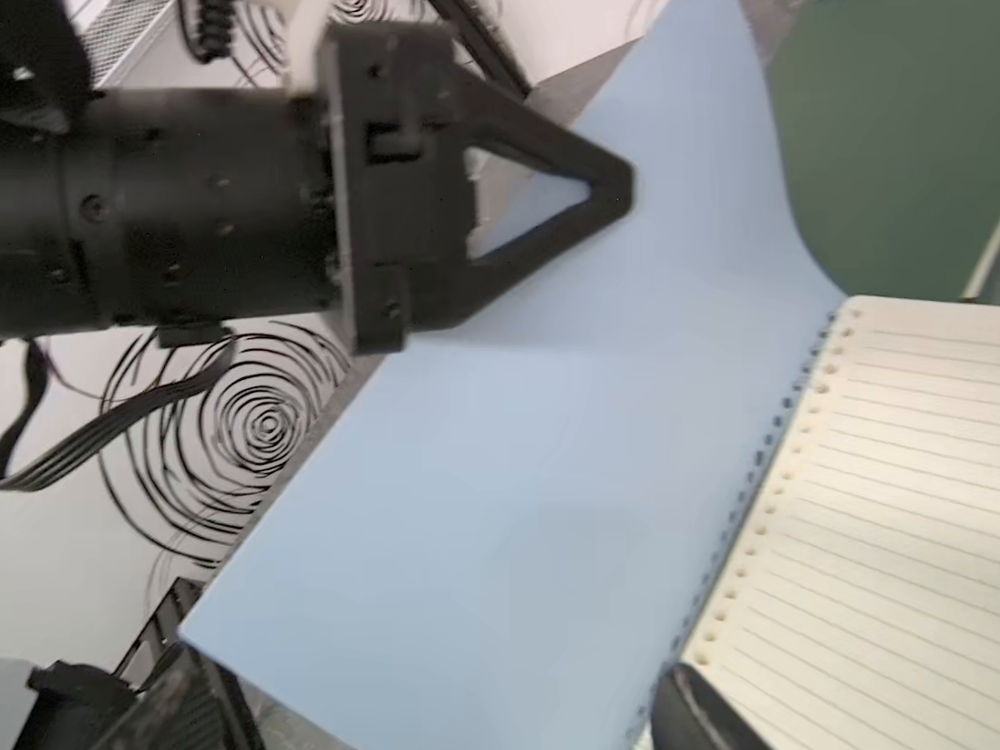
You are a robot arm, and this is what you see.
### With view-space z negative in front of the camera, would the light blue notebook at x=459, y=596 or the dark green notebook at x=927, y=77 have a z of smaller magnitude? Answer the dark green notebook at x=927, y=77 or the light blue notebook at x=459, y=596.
the light blue notebook

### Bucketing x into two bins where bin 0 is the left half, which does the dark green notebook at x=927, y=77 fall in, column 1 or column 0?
column 1

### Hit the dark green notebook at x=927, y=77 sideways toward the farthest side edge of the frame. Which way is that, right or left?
left

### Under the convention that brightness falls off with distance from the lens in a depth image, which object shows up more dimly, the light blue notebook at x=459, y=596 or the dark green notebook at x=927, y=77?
the dark green notebook

